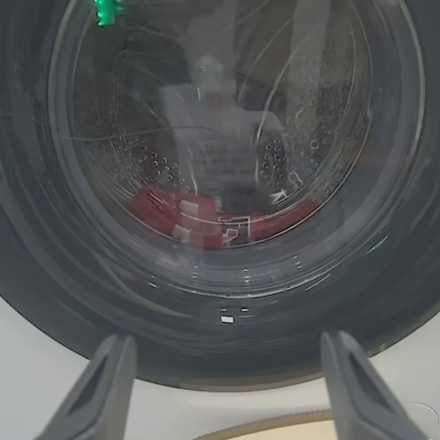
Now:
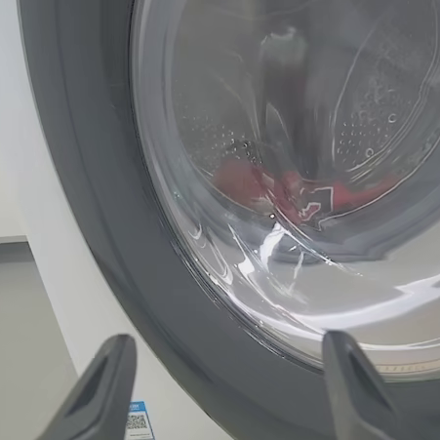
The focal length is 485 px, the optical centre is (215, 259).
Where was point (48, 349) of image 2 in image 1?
out of view
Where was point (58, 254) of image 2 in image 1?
out of view
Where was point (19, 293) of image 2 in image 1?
out of view
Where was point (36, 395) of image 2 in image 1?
out of view
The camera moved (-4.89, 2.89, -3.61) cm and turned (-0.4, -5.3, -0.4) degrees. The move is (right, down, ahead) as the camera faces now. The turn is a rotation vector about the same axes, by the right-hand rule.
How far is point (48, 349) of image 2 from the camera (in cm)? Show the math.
Match in image 1: out of view, so can't triangulate
Depth ≈ 82.5 cm
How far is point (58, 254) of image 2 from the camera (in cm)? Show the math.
Match in image 1: out of view, so can't triangulate
Depth ≈ 46.2 cm
